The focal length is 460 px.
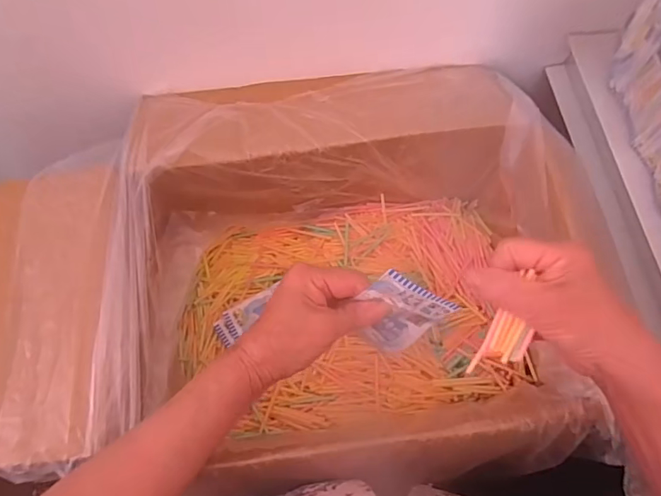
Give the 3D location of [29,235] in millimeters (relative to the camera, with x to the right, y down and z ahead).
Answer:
(-254, -11, 383)

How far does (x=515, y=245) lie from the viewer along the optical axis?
0.323m

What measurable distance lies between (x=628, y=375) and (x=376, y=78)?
358 mm

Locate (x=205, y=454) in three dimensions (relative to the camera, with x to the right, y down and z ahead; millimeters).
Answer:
(-84, 139, 305)

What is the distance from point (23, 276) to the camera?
0.374 m

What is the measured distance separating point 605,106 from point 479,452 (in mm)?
366

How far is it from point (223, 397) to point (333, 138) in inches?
9.72

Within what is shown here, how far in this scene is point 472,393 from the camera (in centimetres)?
49.0

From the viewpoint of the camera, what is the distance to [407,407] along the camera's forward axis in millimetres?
503

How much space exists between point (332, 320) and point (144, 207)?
0.631 ft

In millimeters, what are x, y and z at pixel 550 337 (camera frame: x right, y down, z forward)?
(146, 59, 305)

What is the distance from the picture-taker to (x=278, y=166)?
17.06 inches

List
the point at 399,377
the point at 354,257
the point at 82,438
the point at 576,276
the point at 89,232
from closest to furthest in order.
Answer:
the point at 576,276
the point at 82,438
the point at 89,232
the point at 399,377
the point at 354,257

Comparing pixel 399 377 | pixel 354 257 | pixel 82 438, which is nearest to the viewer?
pixel 82 438

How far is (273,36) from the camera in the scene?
24.83 inches

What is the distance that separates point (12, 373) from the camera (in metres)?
0.352

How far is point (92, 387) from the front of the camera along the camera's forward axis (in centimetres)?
34.4

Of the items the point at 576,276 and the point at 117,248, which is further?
the point at 117,248

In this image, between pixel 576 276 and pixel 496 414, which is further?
pixel 496 414

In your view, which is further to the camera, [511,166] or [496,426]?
[511,166]

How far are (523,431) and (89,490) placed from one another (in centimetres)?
30.3

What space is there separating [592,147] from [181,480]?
0.517 metres

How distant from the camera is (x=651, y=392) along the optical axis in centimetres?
27.8
